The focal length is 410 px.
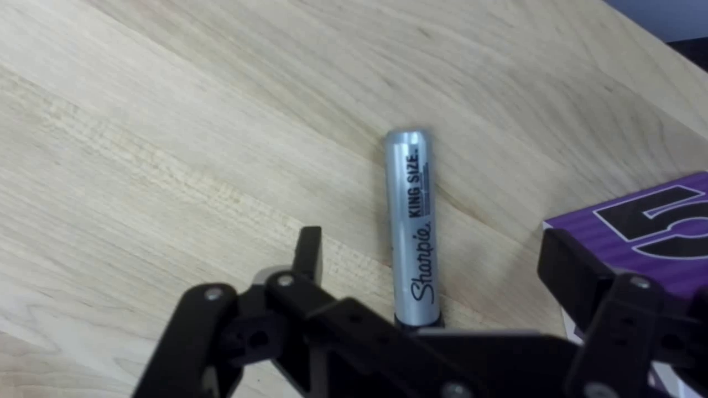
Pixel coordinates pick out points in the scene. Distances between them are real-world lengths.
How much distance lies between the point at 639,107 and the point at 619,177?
0.033 meters

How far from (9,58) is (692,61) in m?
0.302

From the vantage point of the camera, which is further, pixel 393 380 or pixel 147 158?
pixel 147 158

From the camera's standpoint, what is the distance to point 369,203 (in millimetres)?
194

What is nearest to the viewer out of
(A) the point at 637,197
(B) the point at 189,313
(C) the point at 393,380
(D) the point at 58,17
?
(C) the point at 393,380

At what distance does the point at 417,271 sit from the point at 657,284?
88 millimetres

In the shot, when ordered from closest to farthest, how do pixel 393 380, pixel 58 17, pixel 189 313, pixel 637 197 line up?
pixel 393 380 < pixel 189 313 < pixel 58 17 < pixel 637 197

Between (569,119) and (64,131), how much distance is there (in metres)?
0.228

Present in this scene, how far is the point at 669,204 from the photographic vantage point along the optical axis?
0.579ft

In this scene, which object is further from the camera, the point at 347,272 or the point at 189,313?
the point at 347,272

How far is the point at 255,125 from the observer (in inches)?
7.20

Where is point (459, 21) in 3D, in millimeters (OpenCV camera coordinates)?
(44, -76, 174)

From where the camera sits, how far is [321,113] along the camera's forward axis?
0.182 meters

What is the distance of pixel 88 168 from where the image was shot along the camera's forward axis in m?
0.186

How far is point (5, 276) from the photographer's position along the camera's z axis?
0.199 metres

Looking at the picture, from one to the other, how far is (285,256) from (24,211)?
0.123 metres

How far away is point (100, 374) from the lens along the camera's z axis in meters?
0.215

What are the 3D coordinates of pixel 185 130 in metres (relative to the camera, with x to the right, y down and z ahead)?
(-0.077, -0.031, 0.183)

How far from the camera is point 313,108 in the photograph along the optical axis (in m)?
0.182

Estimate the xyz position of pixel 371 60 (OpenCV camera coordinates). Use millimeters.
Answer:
(7, -61, 177)

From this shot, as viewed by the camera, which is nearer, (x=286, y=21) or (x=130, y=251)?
(x=286, y=21)

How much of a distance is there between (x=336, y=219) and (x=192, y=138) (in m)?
0.075

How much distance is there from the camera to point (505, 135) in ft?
0.615
